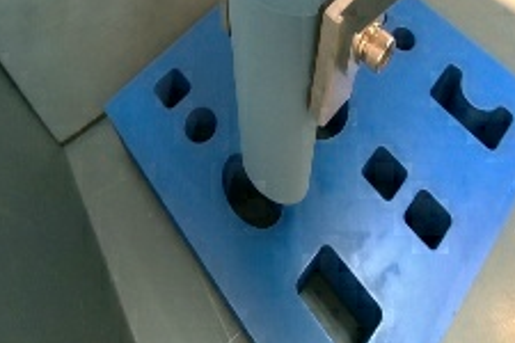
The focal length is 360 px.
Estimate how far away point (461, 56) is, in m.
0.267
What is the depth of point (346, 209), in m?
0.221
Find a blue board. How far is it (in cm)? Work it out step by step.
Location: (403, 209)
Endpoints: (210, 276), (511, 75)
Size in the image = sqrt((511 - 210)^2 + (276 - 75)^2) = 362 px
Real size: about 23.7 cm
Distance = focal length * real size / size in the image = 360 * 23.7 / 362 = 23.6 cm
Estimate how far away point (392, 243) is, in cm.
21.2
